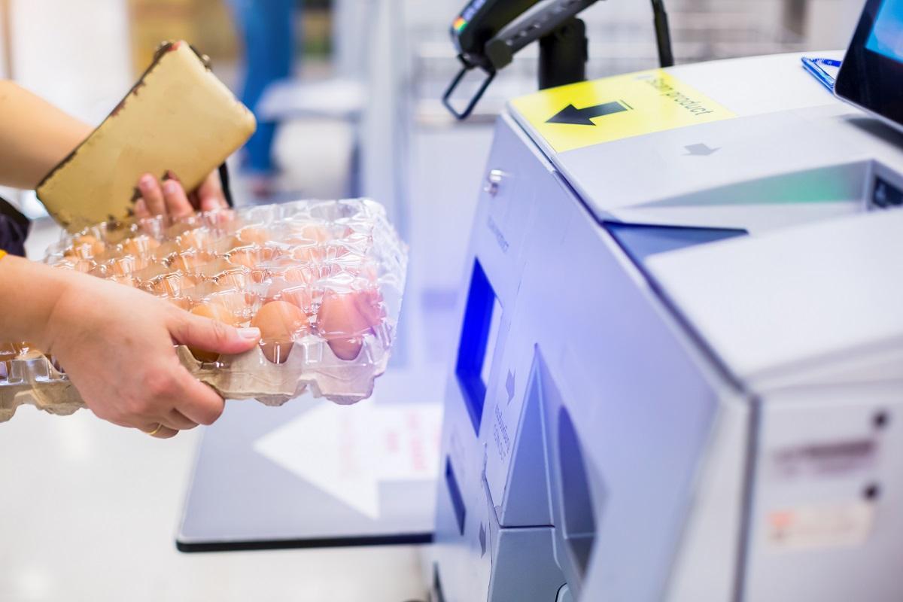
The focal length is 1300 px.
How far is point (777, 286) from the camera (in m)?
0.841
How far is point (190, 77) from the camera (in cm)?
131.7
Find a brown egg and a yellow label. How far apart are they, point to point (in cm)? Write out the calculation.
Brown egg: at (348, 320), depth ≈ 111.8 cm
Yellow label: at (615, 109), depth ≈ 115.5 cm
Difference in the image plane ≈ 30.0 cm
Depth difference = 115.5 − 111.8 = 3.7 cm
Distance = √(difference in the image plane² + depth difference²) = √(30.0² + 3.7²) = 30.2 cm
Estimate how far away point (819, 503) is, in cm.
82.0
